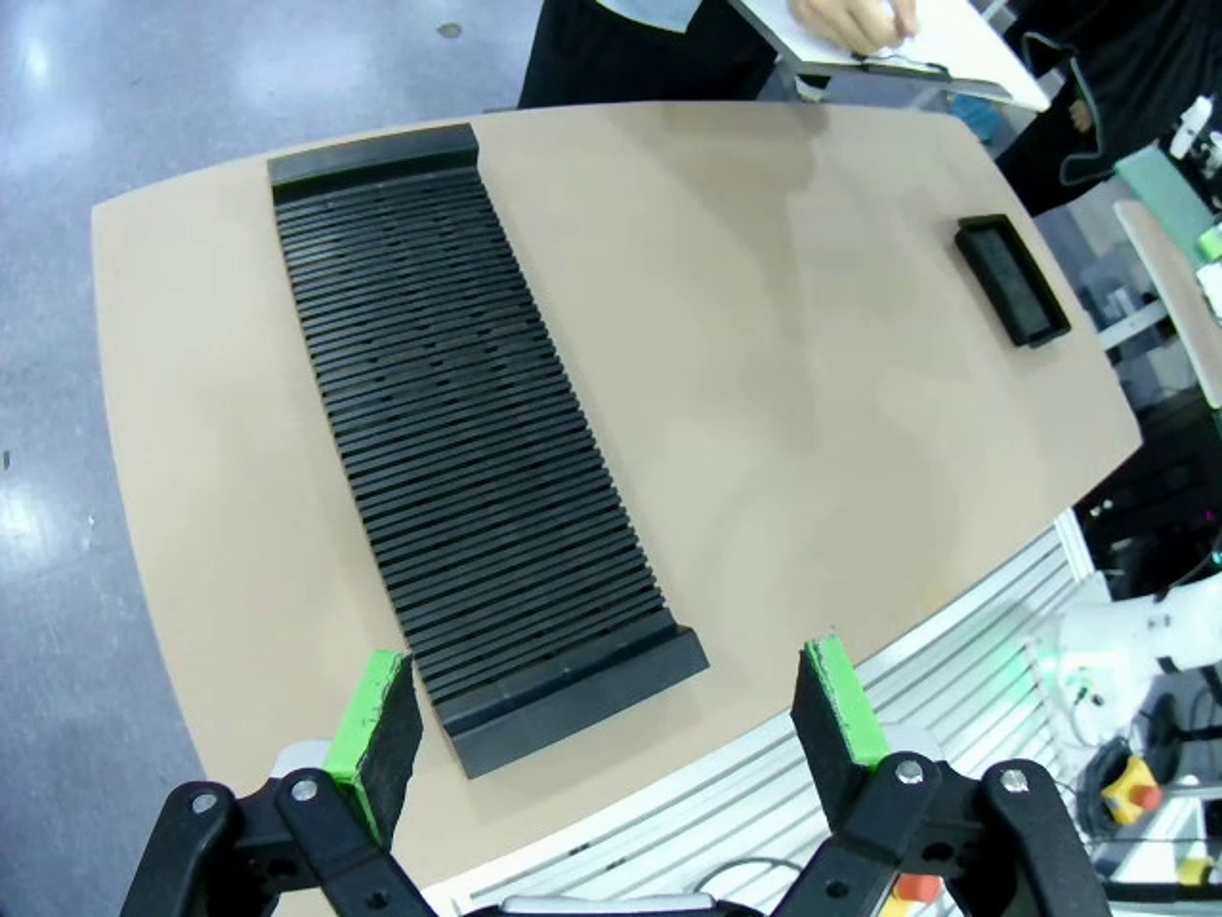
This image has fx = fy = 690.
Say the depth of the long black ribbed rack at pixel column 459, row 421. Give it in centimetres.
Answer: The long black ribbed rack at pixel column 459, row 421 sits 48 cm from the camera.
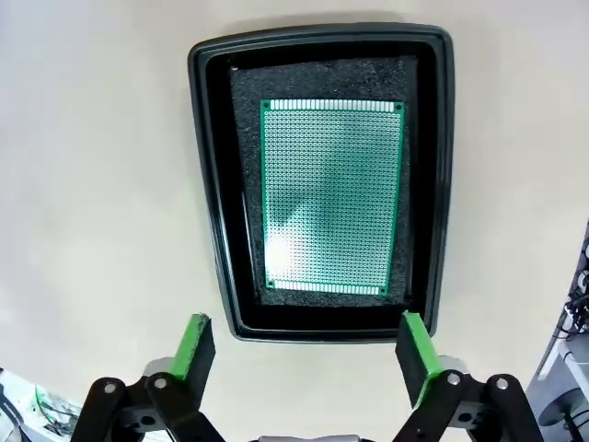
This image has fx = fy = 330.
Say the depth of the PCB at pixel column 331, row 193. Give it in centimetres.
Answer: The PCB at pixel column 331, row 193 sits 19 cm from the camera.
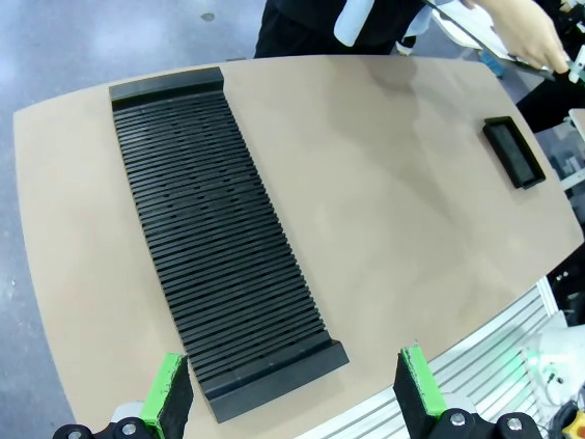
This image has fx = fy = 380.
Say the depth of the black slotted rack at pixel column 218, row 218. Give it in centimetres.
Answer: The black slotted rack at pixel column 218, row 218 sits 49 cm from the camera.
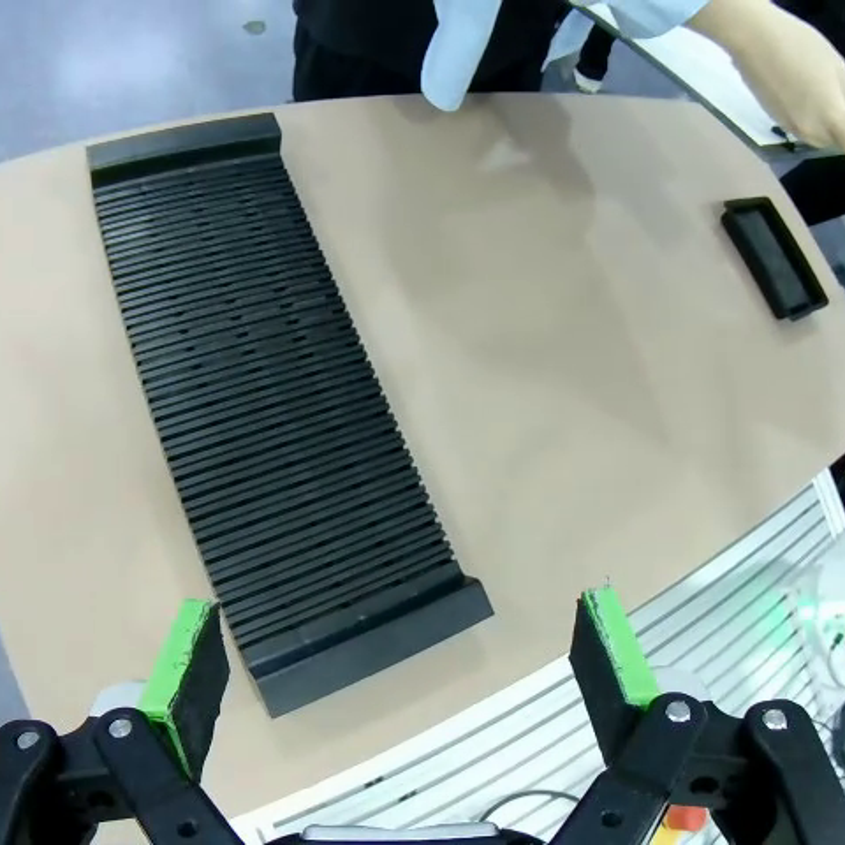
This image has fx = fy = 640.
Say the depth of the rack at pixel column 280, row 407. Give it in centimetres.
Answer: The rack at pixel column 280, row 407 sits 48 cm from the camera.
